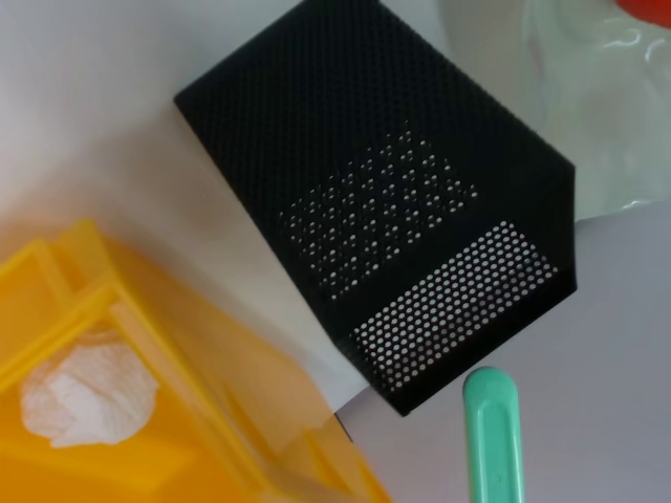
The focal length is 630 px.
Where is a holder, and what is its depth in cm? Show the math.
Pixel: (398, 210)
Opposite edges: (280, 262), (498, 102)
Span in pixels = √((498 - 280)² + (262 - 102)²) = 270 px
Real span ≈ 7.1 cm
Distance = focal length · real span / span in pixels = 630 · 7.1 / 270 = 16.6 cm
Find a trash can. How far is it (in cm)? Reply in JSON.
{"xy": [136, 474], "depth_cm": 35.5}
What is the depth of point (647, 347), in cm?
38.5
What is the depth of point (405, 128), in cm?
17.2
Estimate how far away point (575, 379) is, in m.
0.396
